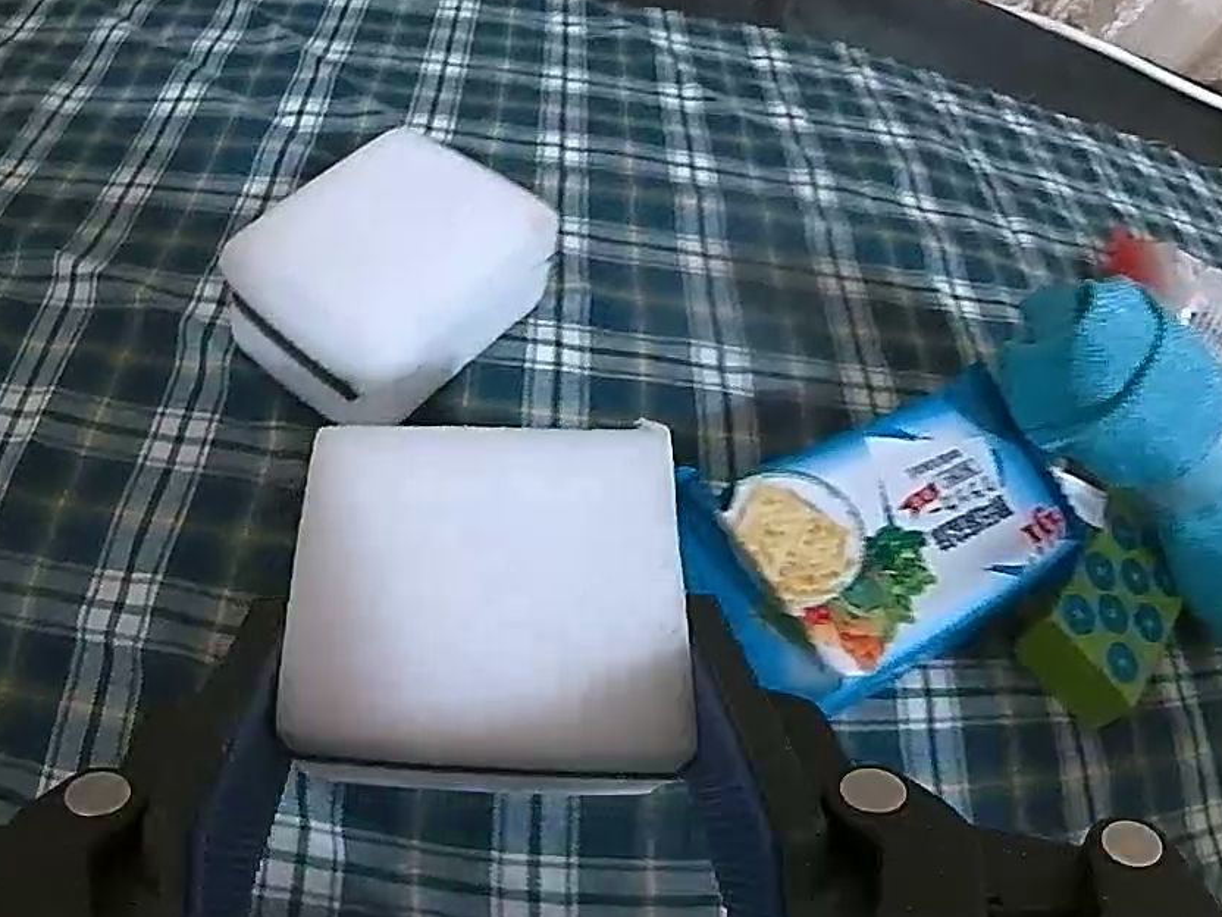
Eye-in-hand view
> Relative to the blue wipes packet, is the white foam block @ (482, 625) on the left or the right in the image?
left
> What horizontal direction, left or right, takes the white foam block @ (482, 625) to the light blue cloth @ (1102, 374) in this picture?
right
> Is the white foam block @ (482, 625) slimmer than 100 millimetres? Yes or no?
yes
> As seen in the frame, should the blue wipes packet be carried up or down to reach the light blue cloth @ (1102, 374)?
up
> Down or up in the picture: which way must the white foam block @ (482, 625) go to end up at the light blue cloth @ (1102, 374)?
up
